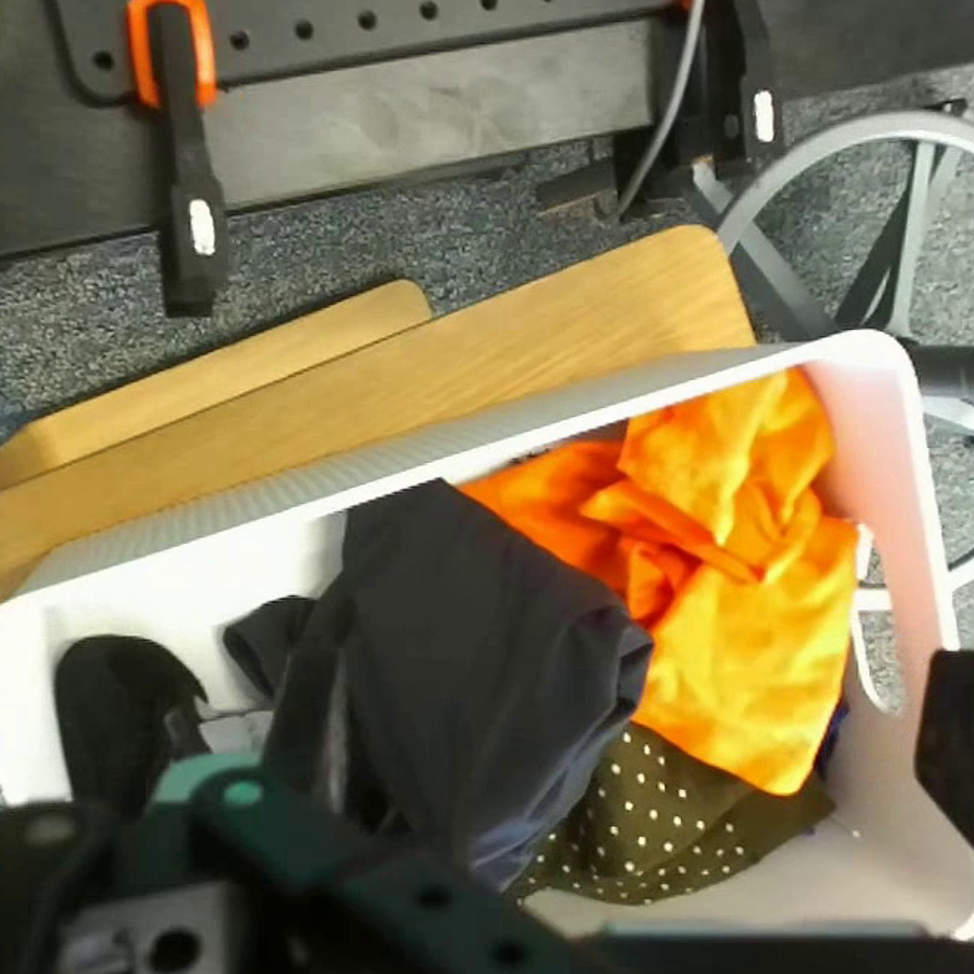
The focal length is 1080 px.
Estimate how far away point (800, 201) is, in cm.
137.5
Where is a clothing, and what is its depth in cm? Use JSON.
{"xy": [497, 650], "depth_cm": 44.9}
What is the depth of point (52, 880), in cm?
9.8
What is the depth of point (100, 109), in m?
0.416
